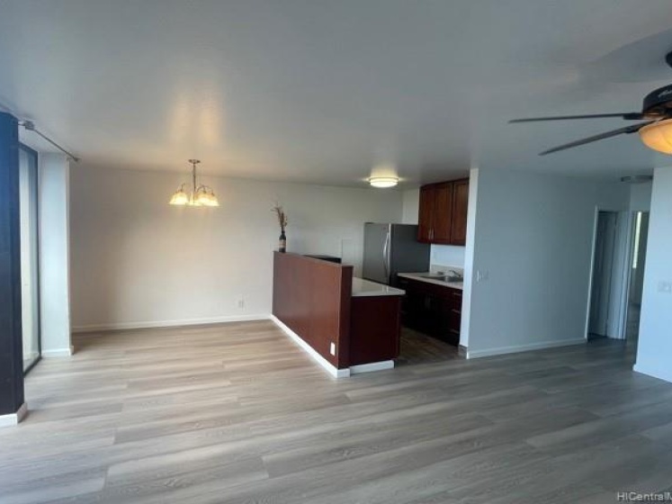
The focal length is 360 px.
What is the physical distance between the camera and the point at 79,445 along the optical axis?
246cm

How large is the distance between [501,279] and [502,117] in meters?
2.72

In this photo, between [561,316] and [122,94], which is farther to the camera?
[561,316]

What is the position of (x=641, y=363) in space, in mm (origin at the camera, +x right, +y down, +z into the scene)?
(3534, 1287, 4335)

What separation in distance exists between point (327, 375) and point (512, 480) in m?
1.98

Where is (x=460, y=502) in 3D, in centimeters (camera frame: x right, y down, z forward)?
(70, 142, 209)

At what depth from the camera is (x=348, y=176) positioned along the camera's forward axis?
17.0 ft

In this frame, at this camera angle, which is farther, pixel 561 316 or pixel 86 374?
pixel 561 316

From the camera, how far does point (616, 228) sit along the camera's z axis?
565cm

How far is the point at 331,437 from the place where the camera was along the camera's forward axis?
2688mm

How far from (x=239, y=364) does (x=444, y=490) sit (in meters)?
2.54

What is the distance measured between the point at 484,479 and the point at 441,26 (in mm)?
2503

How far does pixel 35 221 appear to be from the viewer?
389cm

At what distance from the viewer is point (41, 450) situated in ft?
7.81

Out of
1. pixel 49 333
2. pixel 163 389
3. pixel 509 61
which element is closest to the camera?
pixel 509 61

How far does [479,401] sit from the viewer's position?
3380 mm

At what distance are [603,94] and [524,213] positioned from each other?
288cm

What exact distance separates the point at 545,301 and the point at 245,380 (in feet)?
13.3

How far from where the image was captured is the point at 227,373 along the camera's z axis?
12.5 ft

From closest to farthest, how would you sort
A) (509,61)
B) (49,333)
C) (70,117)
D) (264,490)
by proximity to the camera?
(509,61) < (264,490) < (70,117) < (49,333)

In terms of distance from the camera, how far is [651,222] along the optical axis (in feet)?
14.1

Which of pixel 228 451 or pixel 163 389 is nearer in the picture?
pixel 228 451

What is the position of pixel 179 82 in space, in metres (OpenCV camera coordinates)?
(-0.86, -0.93, 1.97)
